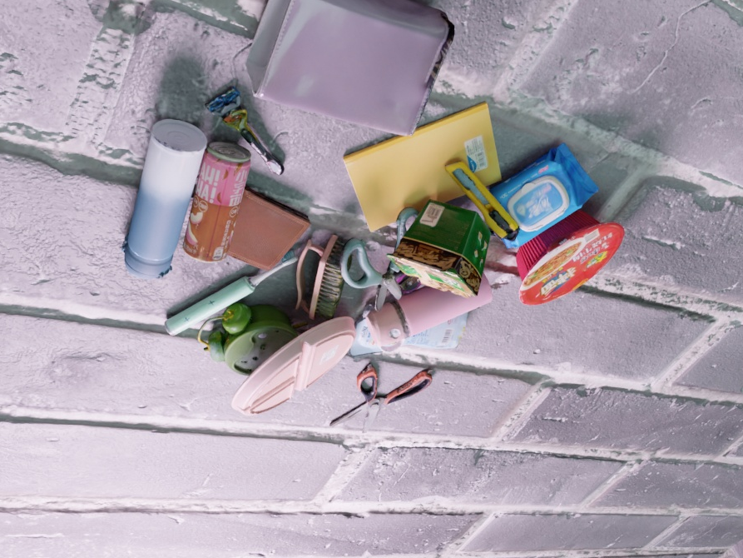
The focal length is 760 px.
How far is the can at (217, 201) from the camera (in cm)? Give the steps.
Opposite edges: (232, 142), (200, 260)
Actual span across the line of sight ~ 15.2 cm
Span in the image = sqrt((232 - 200)**2 + (260 - 142)**2) = 122 px
Distance = focal length * actual span / span in the image = 760 * 15.2 / 122 = 94.7 cm
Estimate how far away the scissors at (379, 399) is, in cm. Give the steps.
Opposite edges: (328, 425), (434, 370)
Actual span across the line of sight ~ 22.1 cm
Span in the image = sqrt((434 - 328)**2 + (425 - 370)**2) = 119 px
Distance = focal length * actual span / span in the image = 760 * 22.1 / 119 = 141.1 cm
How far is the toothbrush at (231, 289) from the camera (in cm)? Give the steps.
Opposite edges: (166, 331), (295, 258)
Actual span across the line of sight ~ 21.7 cm
Span in the image = sqrt((295 - 166)**2 + (331 - 258)**2) = 148 px
Distance = focal length * actual span / span in the image = 760 * 21.7 / 148 = 111.4 cm
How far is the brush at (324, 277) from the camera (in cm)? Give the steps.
Opposite edges: (331, 234), (326, 319)
Actual span across the line of sight ~ 12.6 cm
Span in the image = sqrt((331 - 326)**2 + (319 - 234)**2) = 85 px
Distance = focal length * actual span / span in the image = 760 * 12.6 / 85 = 112.7 cm
